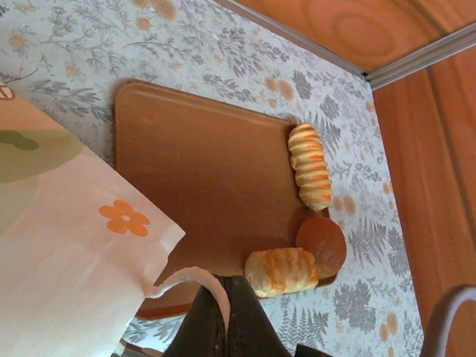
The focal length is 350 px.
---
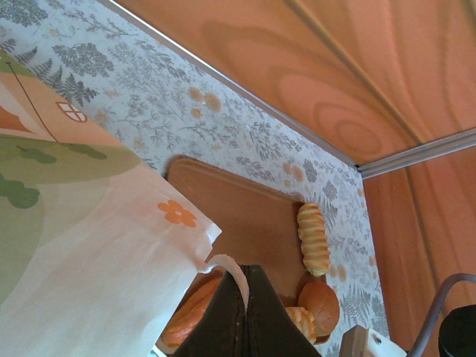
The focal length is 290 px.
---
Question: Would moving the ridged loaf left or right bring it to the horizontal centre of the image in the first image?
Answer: left

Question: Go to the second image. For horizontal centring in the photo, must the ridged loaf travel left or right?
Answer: left

